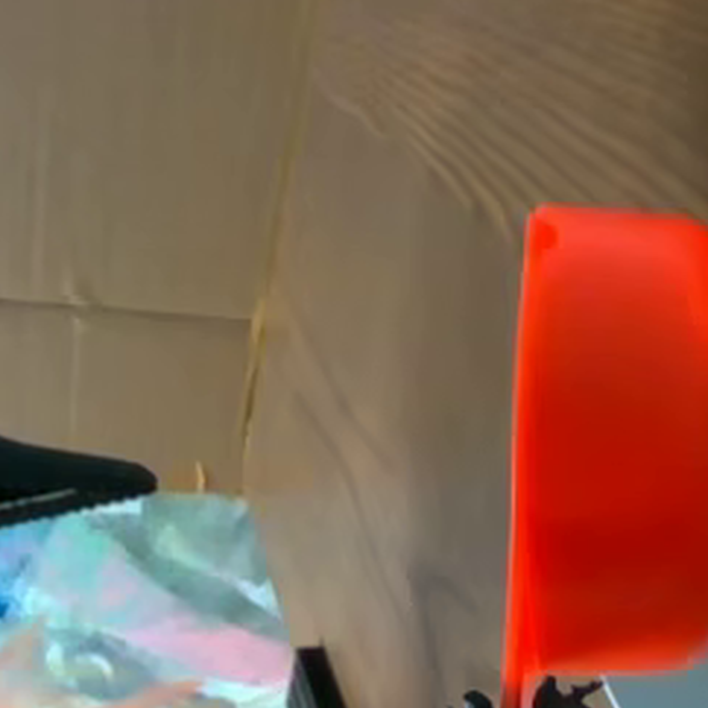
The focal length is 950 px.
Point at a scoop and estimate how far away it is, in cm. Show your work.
Pixel: (639, 355)
Endpoints: (632, 670), (650, 213)
Size in pixels = √((650 - 632)² + (670 - 213)²) = 457 px
Real size ≈ 5.6 cm
Depth = focal length · real size / size in pixels = 950 · 5.6 / 457 = 11.6 cm
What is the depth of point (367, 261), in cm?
68.2
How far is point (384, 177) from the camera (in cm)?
65.6
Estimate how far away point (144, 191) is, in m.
0.879
